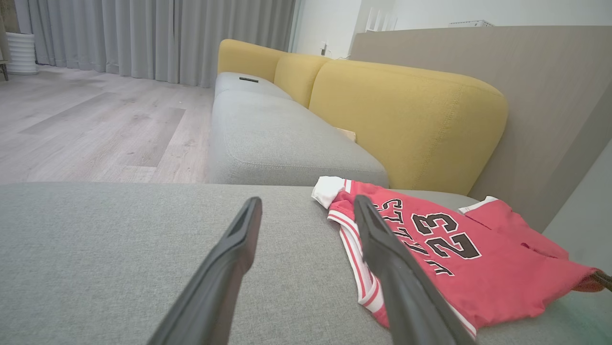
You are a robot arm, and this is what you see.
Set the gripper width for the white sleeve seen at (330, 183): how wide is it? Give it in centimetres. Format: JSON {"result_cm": 3.9}
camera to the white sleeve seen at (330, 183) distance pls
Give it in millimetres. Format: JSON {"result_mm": 389}
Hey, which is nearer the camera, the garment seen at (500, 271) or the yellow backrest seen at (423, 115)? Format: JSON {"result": "garment"}
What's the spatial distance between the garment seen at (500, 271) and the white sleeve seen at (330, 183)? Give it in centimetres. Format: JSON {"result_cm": 27.8}
